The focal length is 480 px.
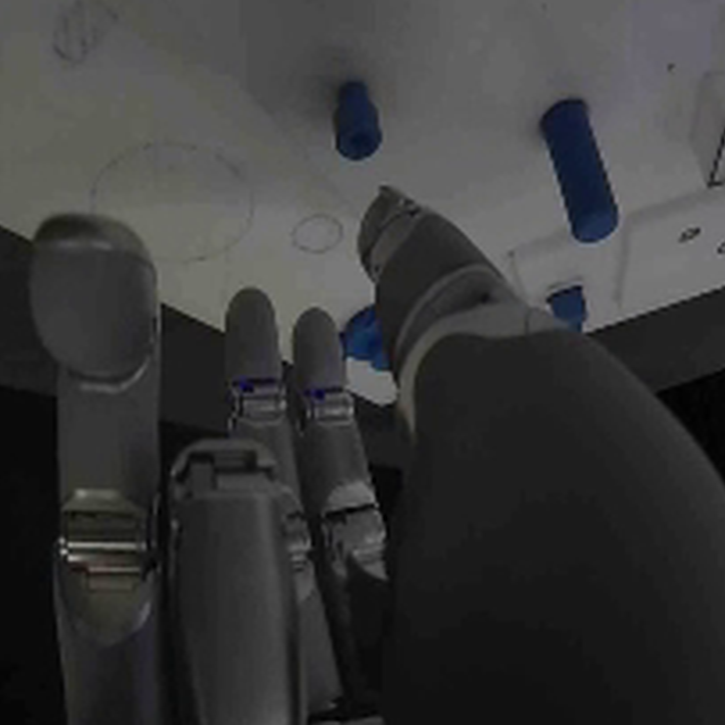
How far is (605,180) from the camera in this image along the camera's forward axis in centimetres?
13.3

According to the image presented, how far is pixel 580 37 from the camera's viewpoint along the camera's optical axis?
4.71 inches

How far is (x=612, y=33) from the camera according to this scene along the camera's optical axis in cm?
11.8

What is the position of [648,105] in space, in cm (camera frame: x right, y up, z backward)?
(10.9, 8.5, -16.0)

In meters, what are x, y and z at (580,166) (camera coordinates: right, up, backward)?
(0.066, 0.050, -0.135)

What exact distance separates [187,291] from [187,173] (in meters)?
0.07

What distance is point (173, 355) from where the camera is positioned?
286 mm

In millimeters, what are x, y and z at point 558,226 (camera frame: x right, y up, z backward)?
(95, 55, -221)

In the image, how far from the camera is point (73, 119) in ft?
0.43

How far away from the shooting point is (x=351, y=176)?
6.38 inches

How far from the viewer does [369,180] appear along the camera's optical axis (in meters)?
0.17

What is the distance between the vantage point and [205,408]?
36.9 cm

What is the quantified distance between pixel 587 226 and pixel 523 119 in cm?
3.7

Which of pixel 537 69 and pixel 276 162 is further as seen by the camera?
pixel 276 162

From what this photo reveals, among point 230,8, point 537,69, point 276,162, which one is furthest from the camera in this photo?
point 276,162

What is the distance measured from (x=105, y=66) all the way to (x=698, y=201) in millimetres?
264

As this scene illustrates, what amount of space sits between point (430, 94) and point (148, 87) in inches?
3.27

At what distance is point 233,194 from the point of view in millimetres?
177

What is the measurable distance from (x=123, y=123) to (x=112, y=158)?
0.01m

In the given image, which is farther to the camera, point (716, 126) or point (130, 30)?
point (716, 126)

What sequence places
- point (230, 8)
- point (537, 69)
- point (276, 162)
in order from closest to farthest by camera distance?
point (230, 8), point (537, 69), point (276, 162)

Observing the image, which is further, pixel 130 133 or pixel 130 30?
pixel 130 133

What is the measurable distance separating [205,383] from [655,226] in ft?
0.97
